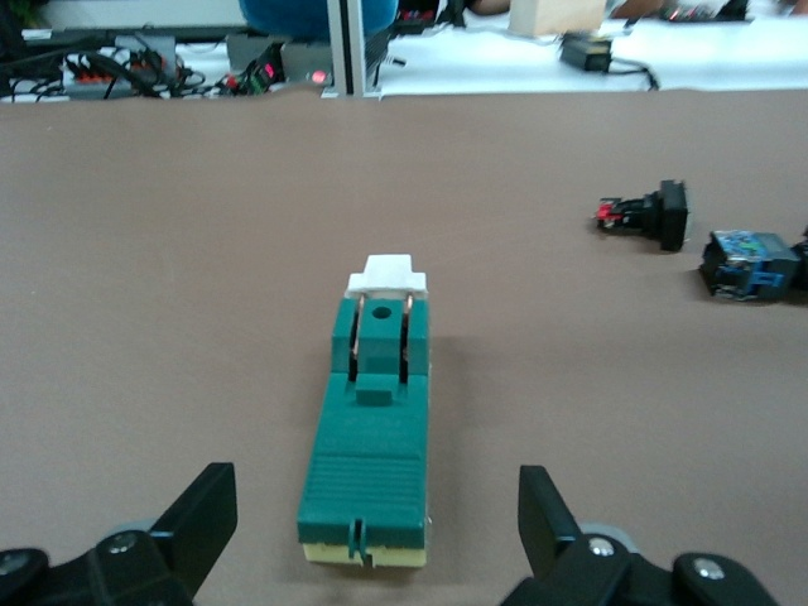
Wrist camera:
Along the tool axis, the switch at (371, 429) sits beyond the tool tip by 3cm.
